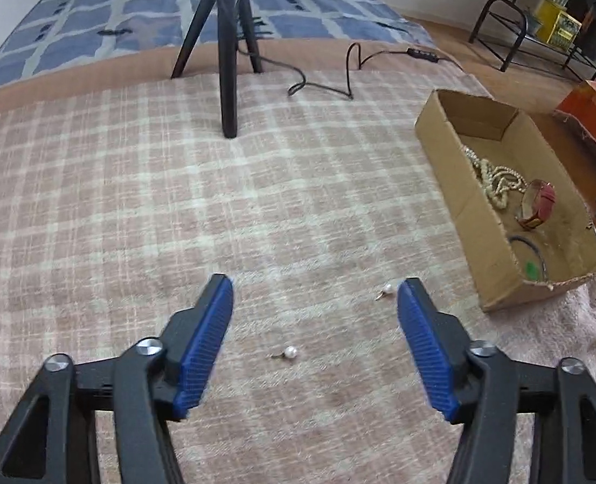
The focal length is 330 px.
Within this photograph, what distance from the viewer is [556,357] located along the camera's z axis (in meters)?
0.250

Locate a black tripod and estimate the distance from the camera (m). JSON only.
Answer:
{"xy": [230, 35], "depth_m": 0.278}

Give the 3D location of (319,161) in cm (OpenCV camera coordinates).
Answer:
(2.2, -8.2, 33.3)

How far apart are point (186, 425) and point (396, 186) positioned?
0.959 feet

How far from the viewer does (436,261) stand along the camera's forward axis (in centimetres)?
29.1

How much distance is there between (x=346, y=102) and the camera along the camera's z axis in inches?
15.62

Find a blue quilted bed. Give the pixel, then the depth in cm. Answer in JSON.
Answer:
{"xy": [181, 3], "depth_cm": 53.3}

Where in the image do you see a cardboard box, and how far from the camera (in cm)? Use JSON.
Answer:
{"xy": [451, 175], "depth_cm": 31.4}

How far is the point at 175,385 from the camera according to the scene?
72 millimetres

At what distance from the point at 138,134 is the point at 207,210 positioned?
12.7cm

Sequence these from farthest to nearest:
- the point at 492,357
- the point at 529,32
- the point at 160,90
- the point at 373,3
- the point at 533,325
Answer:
the point at 529,32 > the point at 373,3 > the point at 160,90 > the point at 533,325 > the point at 492,357

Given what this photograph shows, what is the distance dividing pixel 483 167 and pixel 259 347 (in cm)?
31.1

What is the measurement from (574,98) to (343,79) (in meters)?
1.543

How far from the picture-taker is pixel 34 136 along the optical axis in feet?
0.920

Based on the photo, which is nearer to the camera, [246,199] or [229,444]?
[229,444]

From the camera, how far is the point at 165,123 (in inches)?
12.75

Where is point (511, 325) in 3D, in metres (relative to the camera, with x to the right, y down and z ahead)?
(0.203, 0.089, 0.267)

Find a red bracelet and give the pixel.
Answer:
(540, 202)

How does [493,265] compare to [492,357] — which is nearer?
[492,357]

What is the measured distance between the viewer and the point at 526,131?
14.38 inches

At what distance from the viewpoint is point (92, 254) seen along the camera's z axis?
0.778 ft

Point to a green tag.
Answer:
(532, 272)
